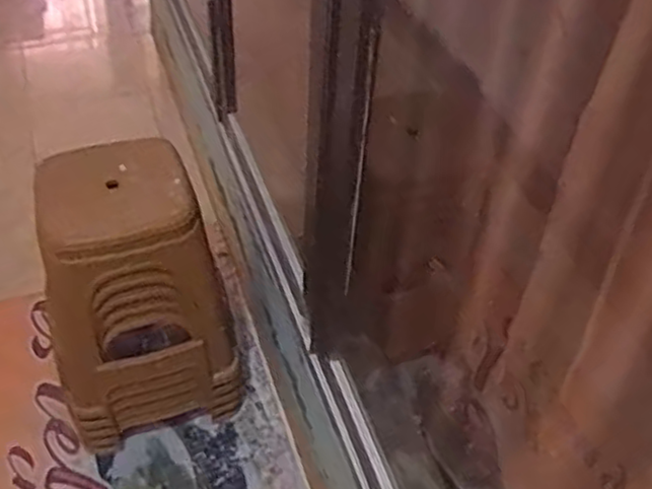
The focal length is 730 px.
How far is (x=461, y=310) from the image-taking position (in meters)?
1.57

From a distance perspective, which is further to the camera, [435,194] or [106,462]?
[106,462]

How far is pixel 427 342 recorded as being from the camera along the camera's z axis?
1.63 meters

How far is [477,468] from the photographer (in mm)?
1475

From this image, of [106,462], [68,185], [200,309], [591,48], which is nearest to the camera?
[591,48]

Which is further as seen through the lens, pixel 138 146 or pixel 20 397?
pixel 20 397

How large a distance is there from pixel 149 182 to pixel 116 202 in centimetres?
6.7

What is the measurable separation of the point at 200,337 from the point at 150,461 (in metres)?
0.32

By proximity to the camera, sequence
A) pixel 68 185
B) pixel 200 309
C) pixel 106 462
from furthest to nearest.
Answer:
1. pixel 106 462
2. pixel 200 309
3. pixel 68 185

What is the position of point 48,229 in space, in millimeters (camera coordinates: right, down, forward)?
(-472, -25, 1251)

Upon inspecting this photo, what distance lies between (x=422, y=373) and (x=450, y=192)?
1.627 feet

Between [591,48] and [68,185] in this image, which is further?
[68,185]

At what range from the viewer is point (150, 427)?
5.128 ft

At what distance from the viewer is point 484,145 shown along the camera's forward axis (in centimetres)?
112.2

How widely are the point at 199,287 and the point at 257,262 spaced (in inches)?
12.95

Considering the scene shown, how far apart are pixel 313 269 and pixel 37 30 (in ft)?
4.97

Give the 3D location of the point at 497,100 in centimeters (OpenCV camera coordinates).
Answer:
(23.8, -20.0, 101.4)

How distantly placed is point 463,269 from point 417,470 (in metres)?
0.43

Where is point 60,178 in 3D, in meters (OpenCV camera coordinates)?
(-0.449, -0.112, 1.244)

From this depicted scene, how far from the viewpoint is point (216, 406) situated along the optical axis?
5.182 feet

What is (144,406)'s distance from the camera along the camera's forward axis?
1448mm

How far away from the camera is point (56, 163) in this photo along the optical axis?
125.3cm

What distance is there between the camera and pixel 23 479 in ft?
4.83
